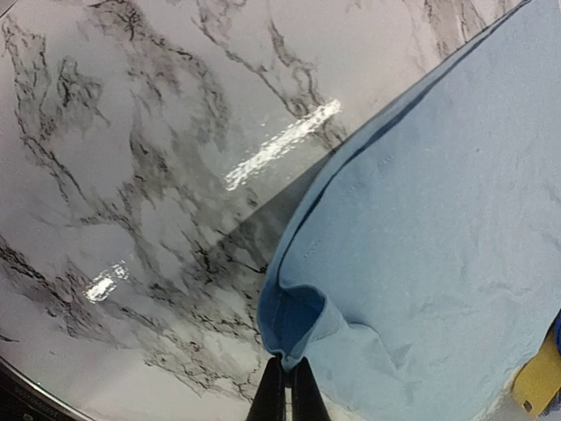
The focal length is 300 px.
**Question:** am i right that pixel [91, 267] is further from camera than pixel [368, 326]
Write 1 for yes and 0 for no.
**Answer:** 0

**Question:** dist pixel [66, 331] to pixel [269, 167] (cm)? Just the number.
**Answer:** 13.8

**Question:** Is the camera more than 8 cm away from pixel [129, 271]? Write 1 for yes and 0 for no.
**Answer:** 1

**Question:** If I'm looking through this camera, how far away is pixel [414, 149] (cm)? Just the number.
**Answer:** 15.9

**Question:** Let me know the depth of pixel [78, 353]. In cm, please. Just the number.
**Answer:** 12.4

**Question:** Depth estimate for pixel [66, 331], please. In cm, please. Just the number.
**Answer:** 11.8

